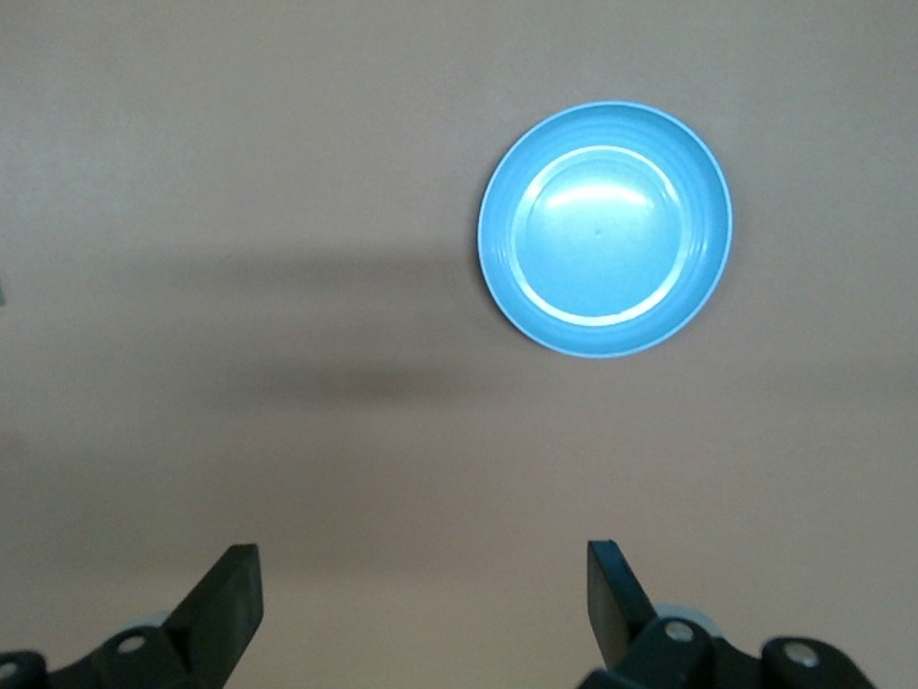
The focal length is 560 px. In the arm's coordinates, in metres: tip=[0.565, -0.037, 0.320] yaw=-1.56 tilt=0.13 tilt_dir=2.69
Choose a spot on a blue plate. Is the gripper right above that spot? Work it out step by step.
Blue plate: at (607, 216)
Going straight down, the gripper lands at: (467, 329)
Offset right in the picture: about 0.115 m
Offset up in the picture: about 0.095 m
Picture right, in the arm's axes = (cos(yaw), sin(yaw)) = (cos(-1.56), sin(-1.56)) = (0.011, -1.000)
Picture up, in the arm's axes = (-sin(yaw), cos(yaw)) = (1.000, 0.011)
Move = offset right * picture right + offset up * picture up = 0.115 * (0.011, -1.000) + 0.095 * (1.000, 0.011) = (0.096, -0.114) m
New position = tip + move = (0.565, -0.037) + (0.096, -0.114) = (0.661, -0.151) m
Length of the move = sqrt(0.096^2 + (-0.114)^2) = 0.149 m
Lined up (within 0.02 m)? 0.149 >= 0.02, so no
